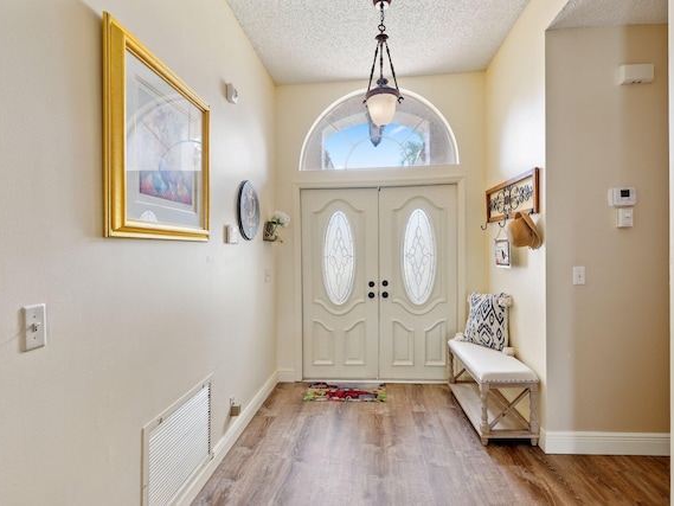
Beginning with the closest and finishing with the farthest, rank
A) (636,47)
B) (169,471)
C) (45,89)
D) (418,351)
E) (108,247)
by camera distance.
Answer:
(45,89), (108,247), (169,471), (636,47), (418,351)

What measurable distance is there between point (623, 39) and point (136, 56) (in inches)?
106

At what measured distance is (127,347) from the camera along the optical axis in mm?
1389

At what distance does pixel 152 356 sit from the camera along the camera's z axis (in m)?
1.54

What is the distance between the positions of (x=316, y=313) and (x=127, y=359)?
7.54ft

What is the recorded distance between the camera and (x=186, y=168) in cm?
180

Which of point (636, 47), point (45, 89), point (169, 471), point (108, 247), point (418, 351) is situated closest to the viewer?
point (45, 89)

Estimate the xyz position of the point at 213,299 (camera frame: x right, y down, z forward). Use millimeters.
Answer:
(-724, 273, 2140)

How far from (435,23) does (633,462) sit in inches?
125

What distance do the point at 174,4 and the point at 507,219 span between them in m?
2.56

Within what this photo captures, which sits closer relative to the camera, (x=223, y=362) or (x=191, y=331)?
(x=191, y=331)

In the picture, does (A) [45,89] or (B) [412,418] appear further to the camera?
(B) [412,418]

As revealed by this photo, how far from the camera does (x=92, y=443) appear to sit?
4.00ft

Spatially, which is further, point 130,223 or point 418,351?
point 418,351

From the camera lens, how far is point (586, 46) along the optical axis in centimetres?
216

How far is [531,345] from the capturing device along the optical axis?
2.43 meters

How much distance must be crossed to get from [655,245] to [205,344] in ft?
8.99

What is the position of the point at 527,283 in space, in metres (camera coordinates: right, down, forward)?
(1.35, 0.22, 2.49)

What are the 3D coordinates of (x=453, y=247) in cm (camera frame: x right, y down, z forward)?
(112, -6, 341)

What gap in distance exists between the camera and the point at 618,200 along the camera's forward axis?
2.13 m

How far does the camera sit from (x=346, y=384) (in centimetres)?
347

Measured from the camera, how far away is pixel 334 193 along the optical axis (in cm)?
356

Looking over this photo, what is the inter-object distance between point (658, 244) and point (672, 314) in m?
1.12
